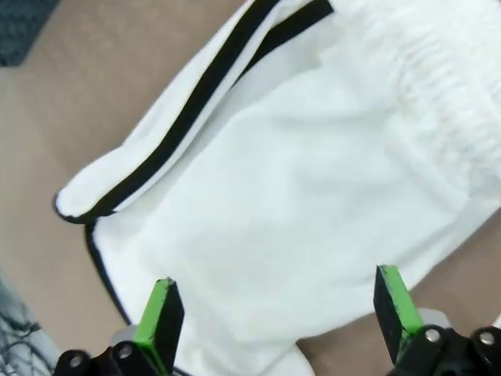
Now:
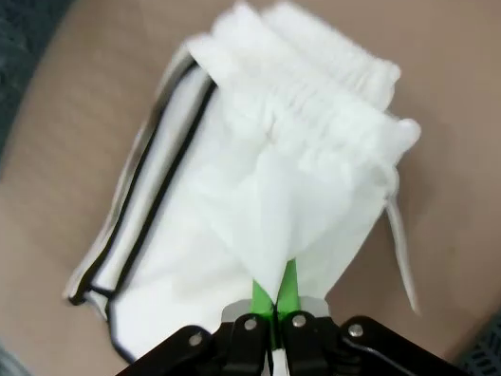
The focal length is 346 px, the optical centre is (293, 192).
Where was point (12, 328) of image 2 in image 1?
[2, 237]
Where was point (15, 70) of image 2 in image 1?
out of view
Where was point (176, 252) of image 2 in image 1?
[221, 188]
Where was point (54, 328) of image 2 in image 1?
[47, 248]
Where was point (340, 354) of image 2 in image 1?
on the gripper
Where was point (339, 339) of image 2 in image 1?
on the gripper
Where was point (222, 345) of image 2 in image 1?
on the gripper
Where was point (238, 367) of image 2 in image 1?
on the gripper
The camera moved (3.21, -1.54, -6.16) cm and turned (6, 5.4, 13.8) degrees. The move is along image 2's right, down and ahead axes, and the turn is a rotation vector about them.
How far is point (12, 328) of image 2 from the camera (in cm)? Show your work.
Match in image 1: (2, 237)
Lens distortion: too large to triangulate
Estimated depth ≈ 28.5 cm
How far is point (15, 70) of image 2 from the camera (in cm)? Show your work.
Match in image 1: out of view, so can't triangulate
Estimated depth ≈ 20.4 cm
